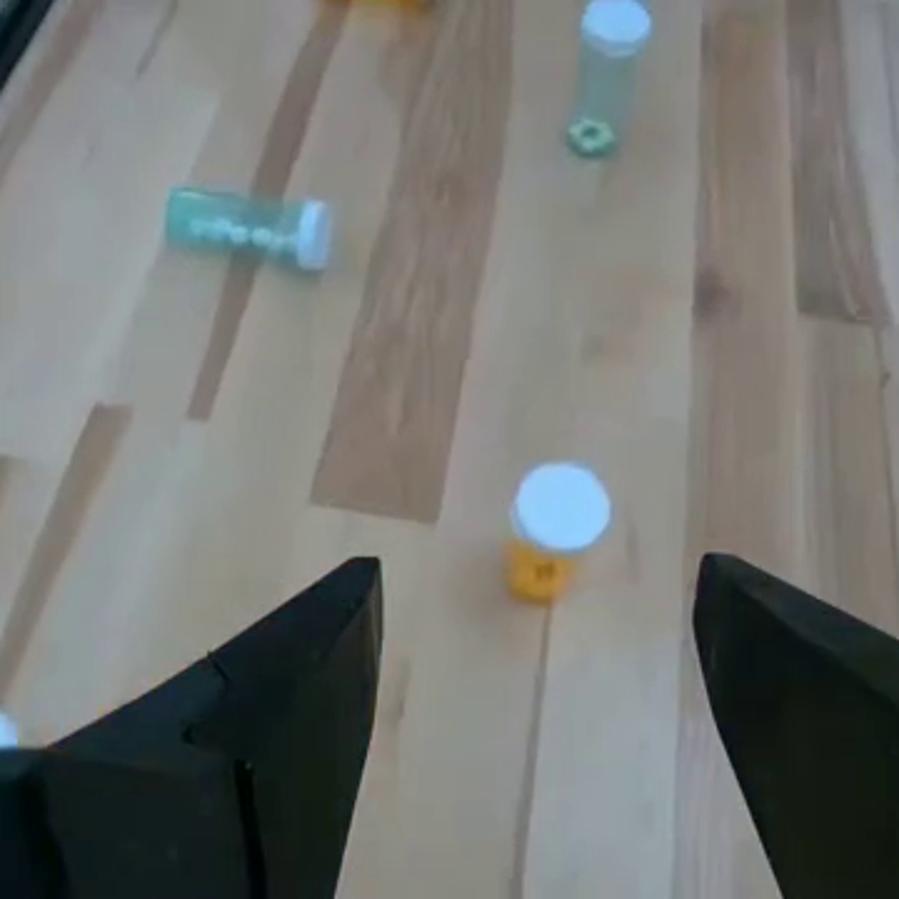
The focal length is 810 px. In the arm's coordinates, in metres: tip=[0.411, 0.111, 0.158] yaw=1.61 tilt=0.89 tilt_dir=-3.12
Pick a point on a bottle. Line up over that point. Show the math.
Bottle: pixel (216, 221)
Spot straight below the gripper: (491, 778)
Gap right in the picture ≈ -0.109 m
Gap up in the picture ≈ 0.199 m
Picture right, in the arm's axes = (cos(yaw), sin(yaw)) = (cos(1.61), sin(1.61)) = (-0.039, 0.999)
Picture up, in the arm's axes = (-sin(yaw), cos(yaw)) = (-0.999, -0.039)
Move = gap right · picture right + gap up · picture up = -0.109 · (-0.039, 0.999) + 0.199 · (-0.999, -0.039) = (-0.195, -0.117) m
New position = tip + move = (0.411, 0.111) + (-0.195, -0.117) = (0.216, -0.006) m
Distance to move = √((-0.195)² + (-0.117)²) = 0.227 m
Lined up to begin with (within 0.02 m)? 0.227 ≥ 0.02, so no
